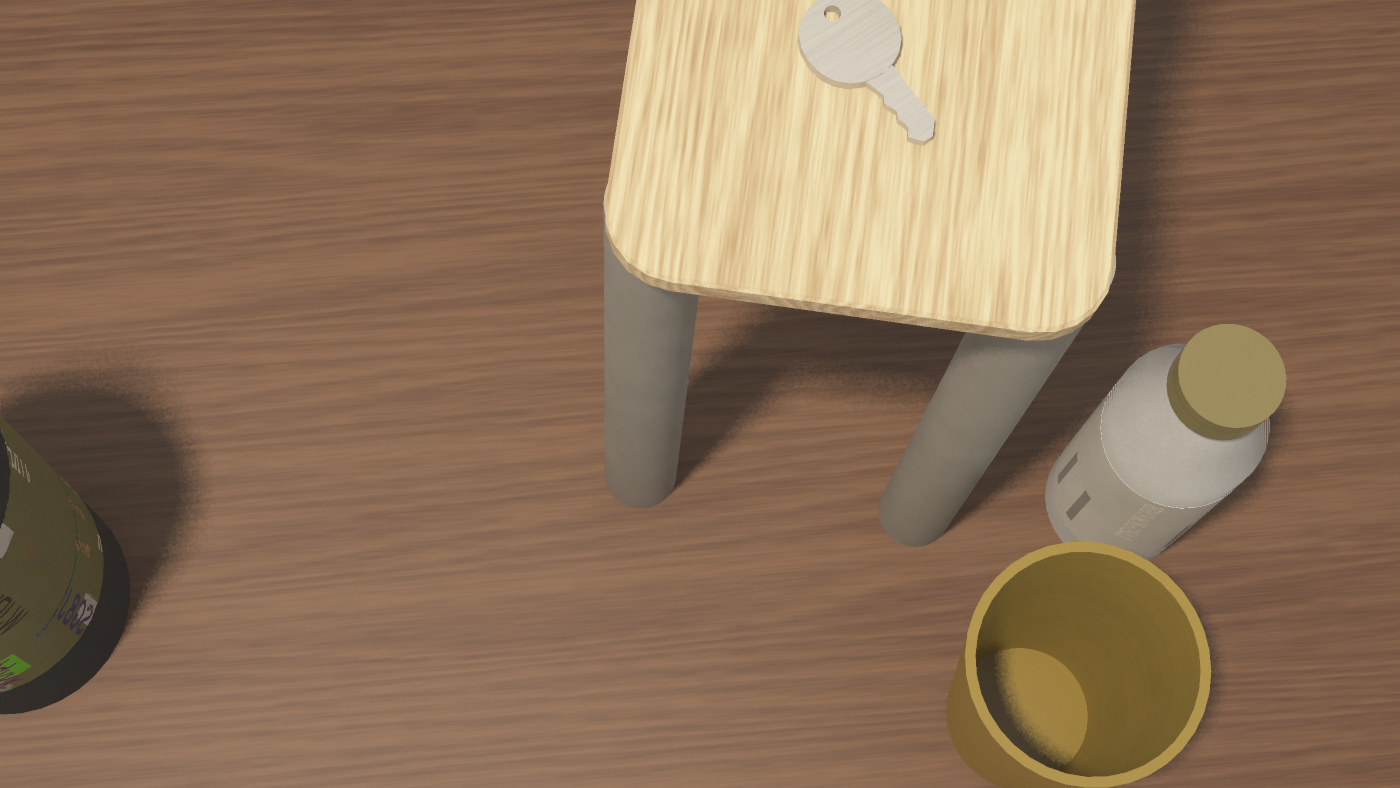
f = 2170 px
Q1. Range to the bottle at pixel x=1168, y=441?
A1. 24.3 in

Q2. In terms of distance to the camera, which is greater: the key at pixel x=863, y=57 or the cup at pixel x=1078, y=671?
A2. The cup

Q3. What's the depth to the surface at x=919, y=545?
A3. 28.6 in

